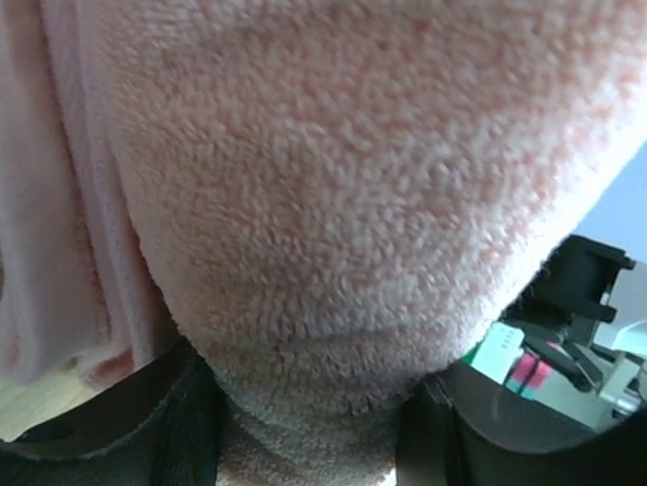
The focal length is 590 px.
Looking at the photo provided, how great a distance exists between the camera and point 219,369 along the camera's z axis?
0.364 ft

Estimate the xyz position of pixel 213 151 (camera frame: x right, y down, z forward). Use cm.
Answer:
(-1.5, -1.3, 8.3)

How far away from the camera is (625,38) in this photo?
7.0 cm

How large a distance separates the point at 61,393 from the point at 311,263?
0.082 m

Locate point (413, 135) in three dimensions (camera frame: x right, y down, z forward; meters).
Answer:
(0.012, -0.014, 0.077)

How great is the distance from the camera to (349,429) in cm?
11.9

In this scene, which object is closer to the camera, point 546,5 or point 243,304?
point 546,5

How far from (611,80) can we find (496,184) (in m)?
0.019

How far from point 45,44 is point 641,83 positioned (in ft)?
0.283

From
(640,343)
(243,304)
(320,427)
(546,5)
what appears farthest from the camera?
(640,343)

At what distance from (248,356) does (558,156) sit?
0.061m

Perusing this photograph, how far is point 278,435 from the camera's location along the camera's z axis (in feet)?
0.399

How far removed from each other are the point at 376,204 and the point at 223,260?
27 millimetres

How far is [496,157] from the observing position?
7.9cm

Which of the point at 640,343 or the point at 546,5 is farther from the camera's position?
the point at 640,343

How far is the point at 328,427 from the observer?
0.387 feet

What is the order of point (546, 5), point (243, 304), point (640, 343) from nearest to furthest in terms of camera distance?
point (546, 5), point (243, 304), point (640, 343)

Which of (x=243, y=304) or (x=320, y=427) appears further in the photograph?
(x=320, y=427)

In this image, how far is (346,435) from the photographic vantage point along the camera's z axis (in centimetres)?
12.0

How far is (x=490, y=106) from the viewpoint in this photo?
0.075 metres

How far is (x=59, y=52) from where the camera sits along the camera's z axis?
9.3cm

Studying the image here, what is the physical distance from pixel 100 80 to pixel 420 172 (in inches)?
1.93

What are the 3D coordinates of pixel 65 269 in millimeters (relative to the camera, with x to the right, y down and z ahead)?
(-50, 5, 114)
